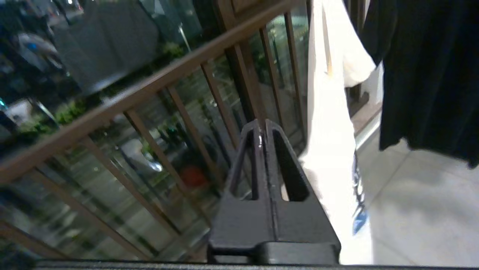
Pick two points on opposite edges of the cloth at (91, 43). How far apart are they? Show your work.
Actual size: about 23.3 cm
Endpoints: (60, 58), (150, 18)
Apparent size = sqrt((150 - 60)^2 + (58 - 18)^2) = 98 px
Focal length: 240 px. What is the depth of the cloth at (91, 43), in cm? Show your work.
Distance = focal length * actual size / apparent size = 240 * 23.3 / 98 = 57.1 cm
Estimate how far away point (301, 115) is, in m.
1.160
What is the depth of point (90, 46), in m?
0.582
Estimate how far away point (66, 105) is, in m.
0.593
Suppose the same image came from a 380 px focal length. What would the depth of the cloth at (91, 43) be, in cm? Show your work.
Distance = focal length * actual size / apparent size = 380 * 23.3 / 98 = 90.3 cm
